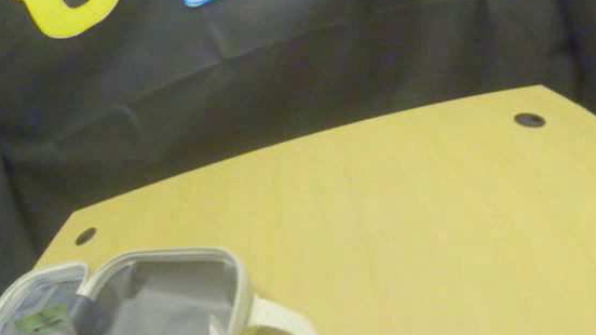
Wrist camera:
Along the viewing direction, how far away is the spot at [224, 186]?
About 565 millimetres from the camera.

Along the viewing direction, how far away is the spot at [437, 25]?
About 644 millimetres from the camera.

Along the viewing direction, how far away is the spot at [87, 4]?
About 616 millimetres from the camera.

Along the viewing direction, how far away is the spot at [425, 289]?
About 279 millimetres from the camera.

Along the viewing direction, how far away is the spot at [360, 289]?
About 301 millimetres from the camera.

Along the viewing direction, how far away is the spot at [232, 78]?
About 719 millimetres from the camera.

